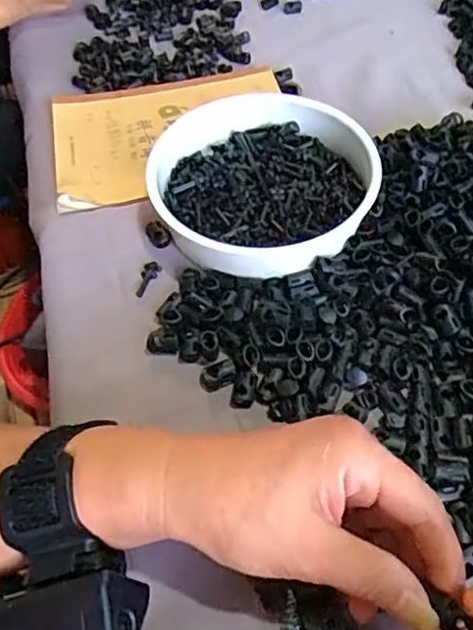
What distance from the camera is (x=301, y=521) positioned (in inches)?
9.77

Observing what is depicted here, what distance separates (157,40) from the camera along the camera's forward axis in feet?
2.00

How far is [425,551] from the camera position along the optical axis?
0.25m

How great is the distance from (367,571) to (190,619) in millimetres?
98

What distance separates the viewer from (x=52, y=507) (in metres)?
0.28

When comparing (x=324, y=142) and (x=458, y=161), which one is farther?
(x=324, y=142)

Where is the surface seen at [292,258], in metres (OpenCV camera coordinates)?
(0.037, -0.038, 0.382)

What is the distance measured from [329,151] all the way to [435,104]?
6.40 inches

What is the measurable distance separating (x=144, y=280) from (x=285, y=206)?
11.3 cm

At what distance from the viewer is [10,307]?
2.466 feet

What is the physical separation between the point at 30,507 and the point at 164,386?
117 millimetres

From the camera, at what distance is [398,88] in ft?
1.76

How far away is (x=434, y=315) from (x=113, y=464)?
0.21 meters

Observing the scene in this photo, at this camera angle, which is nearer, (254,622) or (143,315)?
(254,622)

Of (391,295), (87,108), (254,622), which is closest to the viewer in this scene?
(254,622)

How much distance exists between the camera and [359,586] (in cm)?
25.0

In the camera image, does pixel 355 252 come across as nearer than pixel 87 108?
Yes

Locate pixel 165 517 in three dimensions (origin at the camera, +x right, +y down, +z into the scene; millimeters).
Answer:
(-30, 85, 264)

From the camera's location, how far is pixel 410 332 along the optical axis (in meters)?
0.36

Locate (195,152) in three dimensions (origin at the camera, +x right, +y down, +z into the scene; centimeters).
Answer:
(-3.3, -13.0, 45.9)

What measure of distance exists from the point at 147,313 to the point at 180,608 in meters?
0.17

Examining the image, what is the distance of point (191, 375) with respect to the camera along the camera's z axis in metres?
0.37

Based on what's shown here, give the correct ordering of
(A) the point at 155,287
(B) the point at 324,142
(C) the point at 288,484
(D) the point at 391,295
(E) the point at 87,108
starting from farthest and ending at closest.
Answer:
(E) the point at 87,108
(B) the point at 324,142
(A) the point at 155,287
(D) the point at 391,295
(C) the point at 288,484
